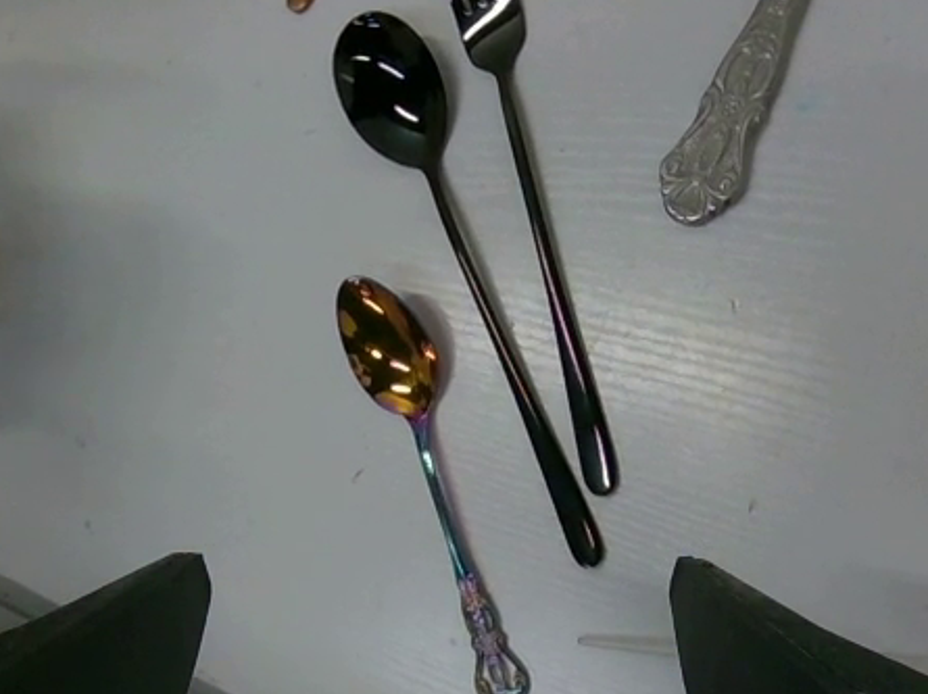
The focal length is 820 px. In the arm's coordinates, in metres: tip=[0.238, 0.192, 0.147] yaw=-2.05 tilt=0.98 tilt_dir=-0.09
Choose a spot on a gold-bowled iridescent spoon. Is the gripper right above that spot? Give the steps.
Gold-bowled iridescent spoon: at (391, 351)
Spot straight below the gripper: (653, 534)
Error right in the image ≈ -0.087 m
Error up in the image ≈ 0.063 m
Image right, in the arm's axes = (cos(yaw), sin(yaw)) = (cos(-2.05), sin(-2.05)) = (-0.461, -0.887)
Image up, in the arm's axes = (-sin(yaw), cos(yaw)) = (0.887, -0.461)
Move = error right × image right + error up × image up = -0.087 × (-0.461, -0.887) + 0.063 × (0.887, -0.461) = (0.096, 0.048) m
New position = tip + move = (0.238, 0.192) + (0.096, 0.048) = (0.334, 0.240) m
Length of the move = √(0.096² + 0.048²) = 0.107 m
Lined up (within 0.02 m)? 0.107 ≥ 0.02, so no
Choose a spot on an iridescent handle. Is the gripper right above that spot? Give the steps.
Iridescent handle: at (501, 676)
Spot straight below the gripper: (653, 534)
Error right in the image ≈ -0.053 m
Error up in the image ≈ -0.051 m
Image right, in the arm's axes = (cos(yaw), sin(yaw)) = (cos(-2.05), sin(-2.05)) = (-0.461, -0.887)
Image up, in the arm's axes = (-sin(yaw), cos(yaw)) = (0.887, -0.461)
Move = error right × image right + error up × image up = -0.053 × (-0.461, -0.887) + (-0.051) × (0.887, -0.461) = (-0.021, 0.071) m
New position = tip + move = (0.238, 0.192) + (-0.021, 0.071) = (0.217, 0.263) m
Length of the move = √((-0.021)² + 0.071²) = 0.074 m
Lined up (within 0.02 m)? 0.074 ≥ 0.02, so no
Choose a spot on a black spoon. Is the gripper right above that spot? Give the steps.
Black spoon: at (391, 82)
Spot straight below the gripper: (653, 534)
Error right in the image ≈ -0.082 m
Error up in the image ≈ 0.154 m
Image right, in the arm's axes = (cos(yaw), sin(yaw)) = (cos(-2.05), sin(-2.05)) = (-0.461, -0.887)
Image up, in the arm's axes = (-sin(yaw), cos(yaw)) = (0.887, -0.461)
Move = error right × image right + error up × image up = -0.082 × (-0.461, -0.887) + 0.154 × (0.887, -0.461) = (0.174, 0.002) m
New position = tip + move = (0.238, 0.192) + (0.174, 0.002) = (0.412, 0.194) m
Length of the move = √(0.174² + 0.002²) = 0.174 m
Lined up (within 0.02 m)? 0.174 ≥ 0.02, so no
